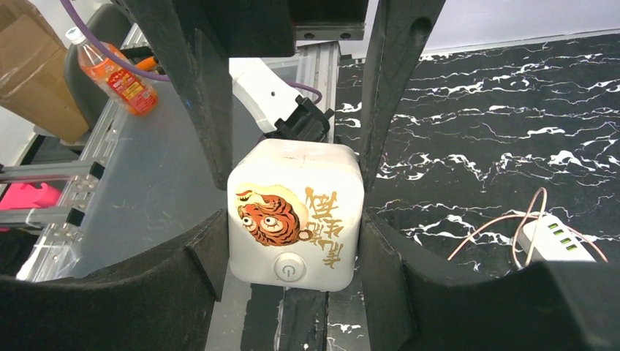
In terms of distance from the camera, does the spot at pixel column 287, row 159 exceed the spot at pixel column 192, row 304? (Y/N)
Y

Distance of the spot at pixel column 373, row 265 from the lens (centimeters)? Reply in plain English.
Its depth is about 11.4 cm.

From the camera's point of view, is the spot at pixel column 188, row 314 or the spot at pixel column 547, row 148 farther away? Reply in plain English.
The spot at pixel column 547, row 148 lies farther out.

